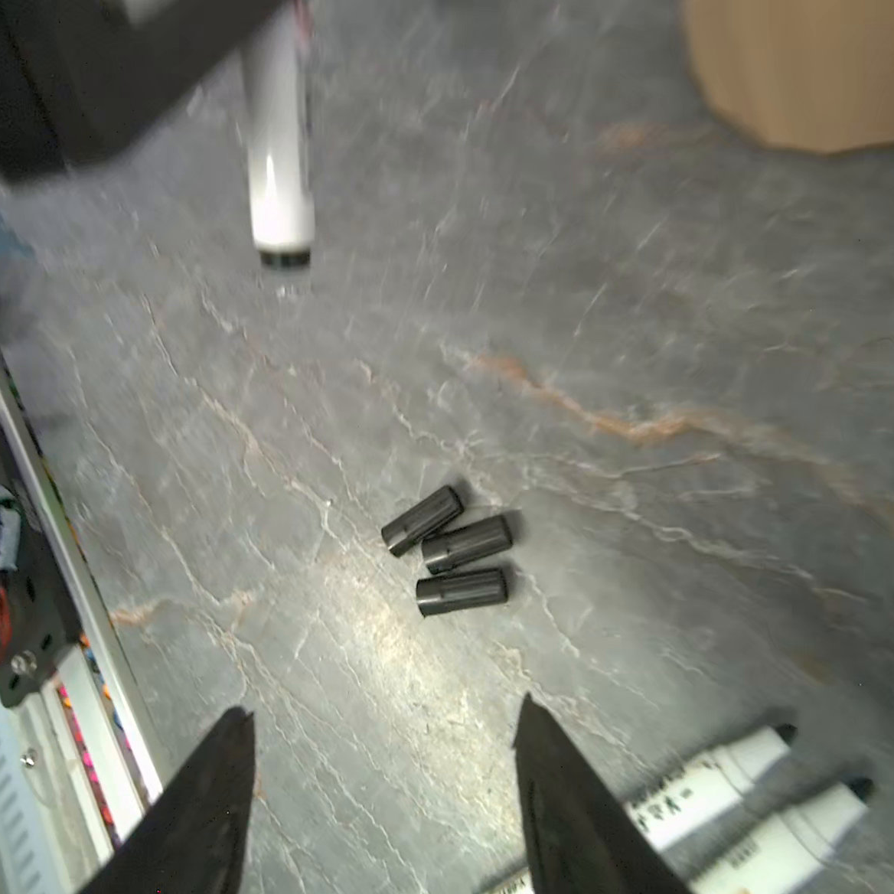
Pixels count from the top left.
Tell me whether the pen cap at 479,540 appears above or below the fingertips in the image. above
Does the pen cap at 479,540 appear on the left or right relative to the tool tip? right
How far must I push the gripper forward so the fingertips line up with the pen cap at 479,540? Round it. approx. 10 cm
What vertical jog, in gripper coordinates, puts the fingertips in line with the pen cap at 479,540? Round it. down by 3 cm
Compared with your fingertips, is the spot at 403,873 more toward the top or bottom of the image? bottom
